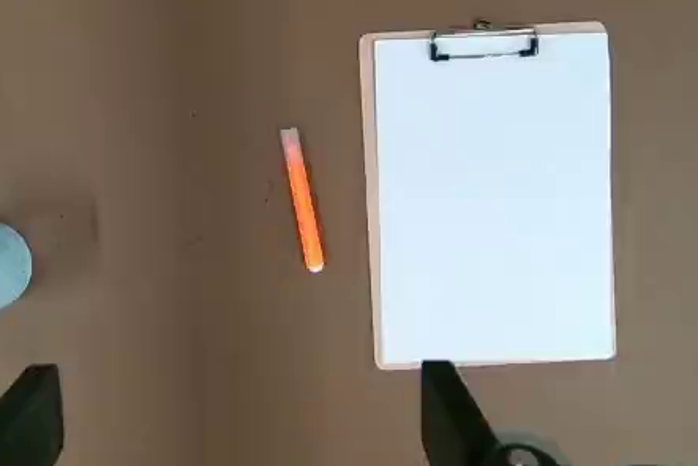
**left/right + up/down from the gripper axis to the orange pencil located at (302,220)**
Right: 27 mm and down: 55 mm

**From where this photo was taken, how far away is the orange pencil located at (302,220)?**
557 mm

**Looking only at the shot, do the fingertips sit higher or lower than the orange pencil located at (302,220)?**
Lower

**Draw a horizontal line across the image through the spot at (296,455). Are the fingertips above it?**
Yes

